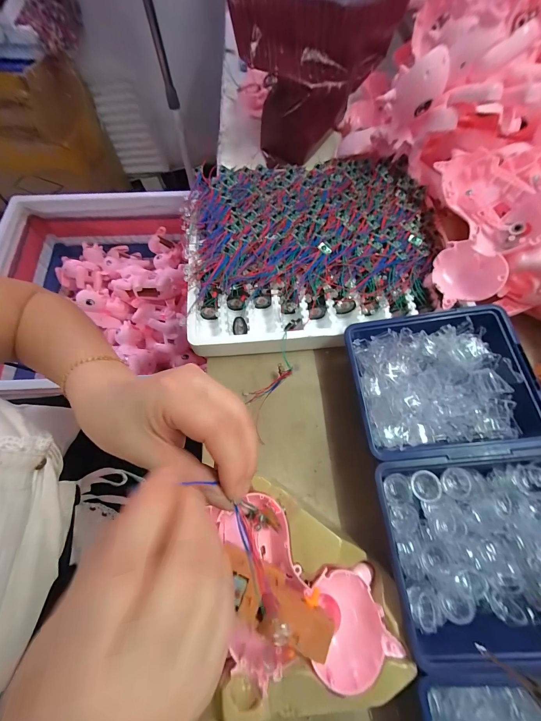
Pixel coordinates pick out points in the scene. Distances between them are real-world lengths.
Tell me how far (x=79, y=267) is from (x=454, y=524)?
1.169 meters

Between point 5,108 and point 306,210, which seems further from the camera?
point 5,108

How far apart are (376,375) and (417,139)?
0.967 feet

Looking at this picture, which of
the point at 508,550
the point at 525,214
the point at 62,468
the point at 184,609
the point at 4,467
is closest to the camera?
the point at 184,609

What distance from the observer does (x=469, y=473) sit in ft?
0.810

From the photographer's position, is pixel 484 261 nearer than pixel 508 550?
No

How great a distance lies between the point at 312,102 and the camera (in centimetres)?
41.3

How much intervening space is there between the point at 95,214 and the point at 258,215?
86.4 cm

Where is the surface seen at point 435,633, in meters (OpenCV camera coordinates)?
(0.131, 0.217, 0.225)

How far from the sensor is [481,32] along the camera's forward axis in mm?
274

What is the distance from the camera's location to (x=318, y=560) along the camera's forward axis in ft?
0.765

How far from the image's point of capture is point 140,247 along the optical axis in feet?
3.566

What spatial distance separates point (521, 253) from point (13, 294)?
0.516m

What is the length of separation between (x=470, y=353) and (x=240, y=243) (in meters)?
0.288

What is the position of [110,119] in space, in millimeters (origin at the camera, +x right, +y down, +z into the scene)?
(-693, -1045, 1229)

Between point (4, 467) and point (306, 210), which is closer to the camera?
point (4, 467)

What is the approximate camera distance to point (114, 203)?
0.916m

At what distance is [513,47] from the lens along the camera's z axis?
0.952ft

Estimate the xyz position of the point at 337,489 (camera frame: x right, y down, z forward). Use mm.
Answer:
(71, 137, 301)

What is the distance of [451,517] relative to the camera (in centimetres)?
24.1

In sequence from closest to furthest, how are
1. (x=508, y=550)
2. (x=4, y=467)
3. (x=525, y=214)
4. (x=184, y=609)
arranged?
(x=184, y=609) → (x=4, y=467) → (x=508, y=550) → (x=525, y=214)

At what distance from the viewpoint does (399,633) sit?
0.217 metres

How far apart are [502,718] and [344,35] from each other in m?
0.727
